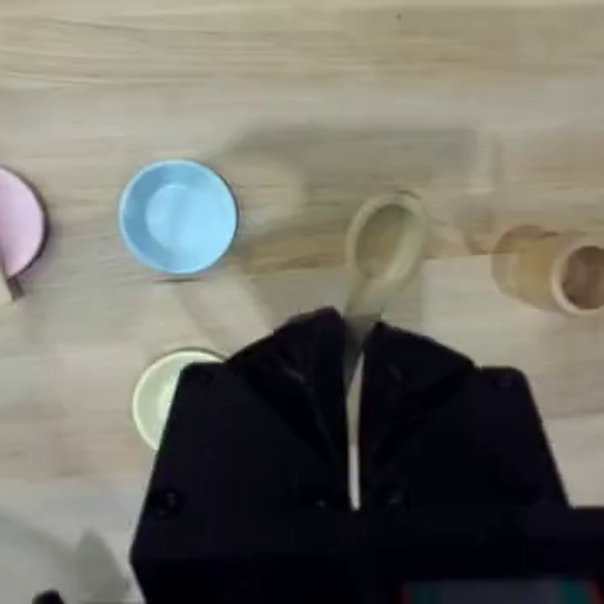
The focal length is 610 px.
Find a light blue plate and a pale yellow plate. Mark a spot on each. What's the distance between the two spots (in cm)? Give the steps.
Light blue plate: pixel (178, 203), depth: about 43.0 cm
Pale yellow plate: pixel (156, 388), depth: about 43.8 cm
Offset in the image plane: about 13.2 cm
Depth offset = 43.8 - 43.0 = 0.8 cm
Straight-line distance = sqrt(offset in the image plane^2 + depth offset^2) = sqrt(13.2^2 + 0.8^2) = 13.2 cm
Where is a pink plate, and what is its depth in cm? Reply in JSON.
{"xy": [7, 198], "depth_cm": 41.0}
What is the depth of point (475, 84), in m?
0.459
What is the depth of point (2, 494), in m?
0.436
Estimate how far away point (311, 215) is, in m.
0.450
